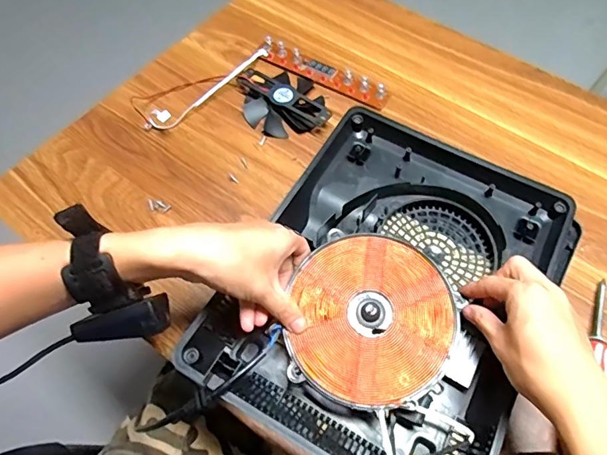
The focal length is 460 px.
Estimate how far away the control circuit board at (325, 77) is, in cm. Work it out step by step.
Endpoints: (261, 45), (387, 100)
Physical size ≈ 18.8 cm
Apparent size = sqrt((387 - 261)^2 + (100 - 45)^2) = 137 px
Distance from the camera = focal length * physical size / apparent size = 460 * 18.8 / 137 = 63.1 cm
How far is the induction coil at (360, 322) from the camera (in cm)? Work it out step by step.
Endpoints: (371, 233), (371, 410)
Physical size ≈ 16.2 cm
Apparent size = 410 - 233 = 177 px
Distance from the camera = focal length * physical size / apparent size = 460 * 16.2 / 177 = 42.1 cm
